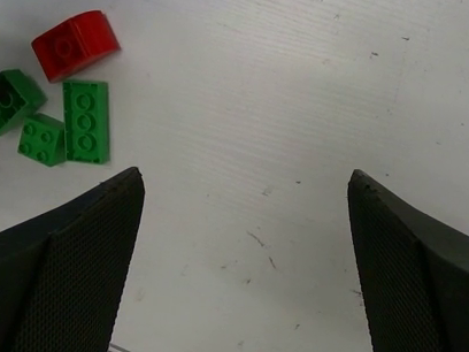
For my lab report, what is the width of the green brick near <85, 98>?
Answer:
3.6 centimeters
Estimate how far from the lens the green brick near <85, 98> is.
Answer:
34.8 centimeters
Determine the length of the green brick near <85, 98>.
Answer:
6.3 centimeters
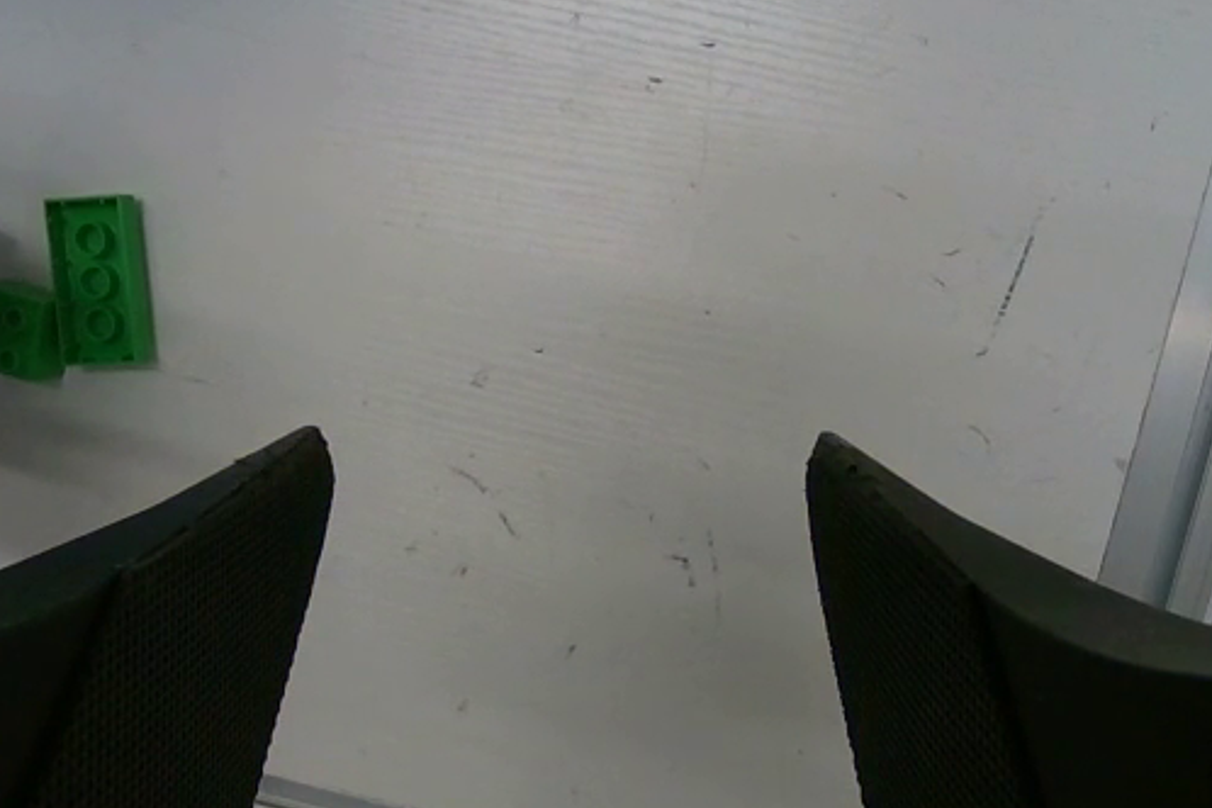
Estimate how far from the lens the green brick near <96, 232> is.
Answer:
36.0 centimeters
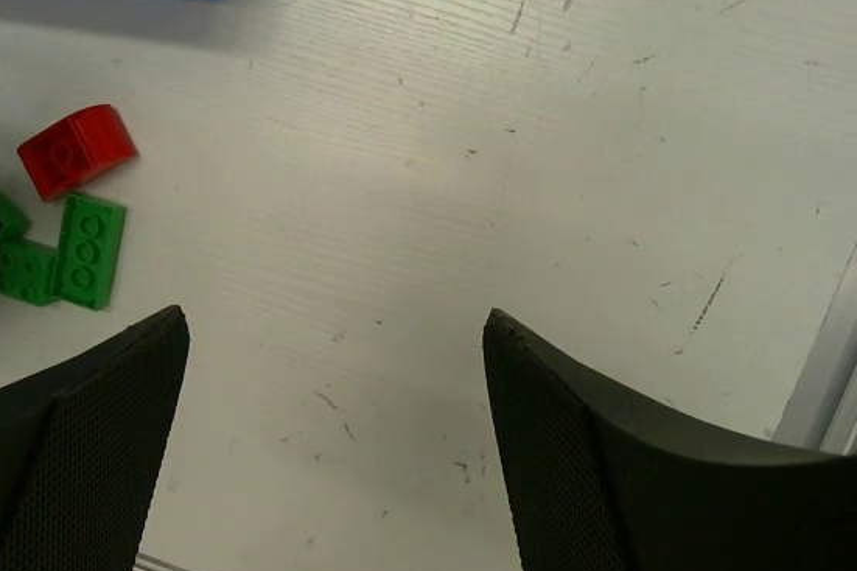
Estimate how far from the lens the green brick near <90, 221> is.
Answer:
35.3 centimeters
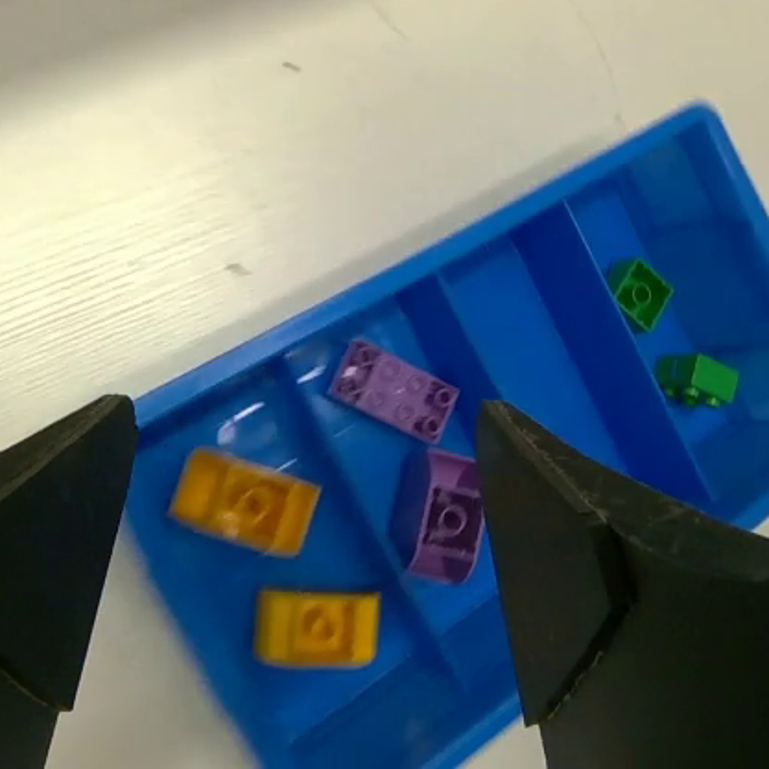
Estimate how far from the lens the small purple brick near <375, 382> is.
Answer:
36.6 centimeters
